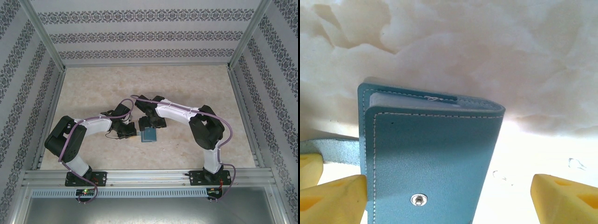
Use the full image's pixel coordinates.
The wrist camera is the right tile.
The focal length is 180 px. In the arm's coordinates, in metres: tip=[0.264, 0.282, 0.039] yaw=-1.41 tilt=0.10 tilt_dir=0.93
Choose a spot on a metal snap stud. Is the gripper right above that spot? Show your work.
Metal snap stud: pixel (420, 200)
Spot straight below the gripper: (450, 178)
Error right in the picture ≈ -0.016 m
Error up in the picture ≈ -0.013 m
Picture right, in the arm's axes = (cos(yaw), sin(yaw)) = (cos(-1.41), sin(-1.41)) = (0.160, -0.987)
Picture up, in the arm's axes = (-sin(yaw), cos(yaw)) = (0.987, 0.160)
Move = error right × picture right + error up × picture up = -0.016 × (0.160, -0.987) + (-0.013) × (0.987, 0.160) = (-0.015, 0.014) m
Goal = tip + move = (0.264, 0.282) + (-0.015, 0.014) = (0.249, 0.296) m
Length of the move = √((-0.015)² + 0.014²) = 0.021 m
Lined up (within 0.02 m)? 0.021 ≥ 0.02, so no
